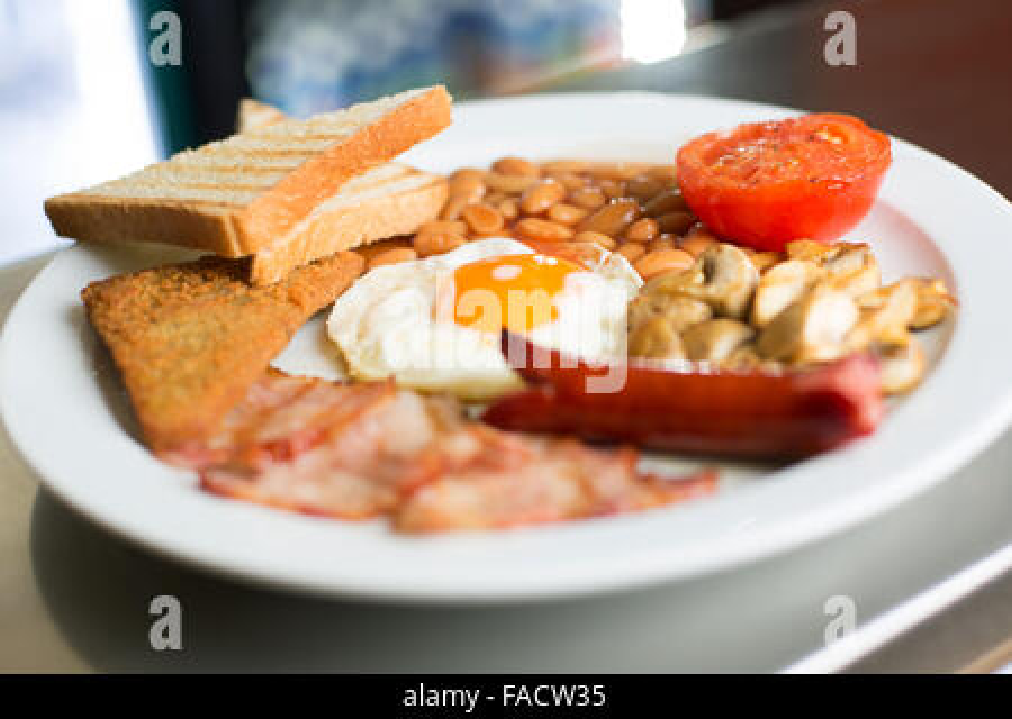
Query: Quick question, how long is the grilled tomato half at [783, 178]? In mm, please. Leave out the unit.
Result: 59
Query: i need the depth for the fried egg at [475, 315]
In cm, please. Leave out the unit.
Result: 46.7
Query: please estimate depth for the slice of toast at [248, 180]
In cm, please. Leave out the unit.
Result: 50.3
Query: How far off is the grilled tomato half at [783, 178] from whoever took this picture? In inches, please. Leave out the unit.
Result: 19.4
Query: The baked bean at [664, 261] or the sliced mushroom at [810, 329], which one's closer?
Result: sliced mushroom
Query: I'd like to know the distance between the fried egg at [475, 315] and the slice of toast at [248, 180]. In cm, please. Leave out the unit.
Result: 8.4
